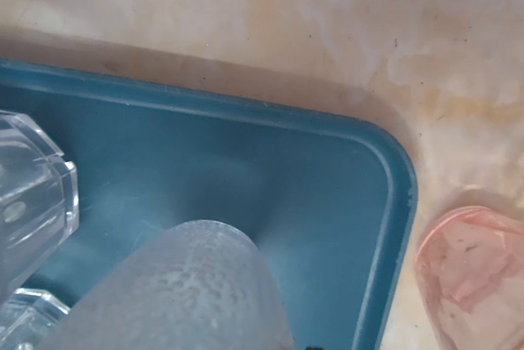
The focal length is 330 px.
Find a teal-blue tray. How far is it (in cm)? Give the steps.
Location: (177, 155)
Edge pixels: (58, 296), (144, 82)
Span in pixels = √((144 − 58)² + (296 − 82)²) = 231 px
True span ≈ 11.1 cm
Distance = focal length × true span ÷ span in pixels = 330 × 11.1 ÷ 231 = 15.9 cm
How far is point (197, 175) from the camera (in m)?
0.15
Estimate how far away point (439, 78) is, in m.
0.15
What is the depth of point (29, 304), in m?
0.17
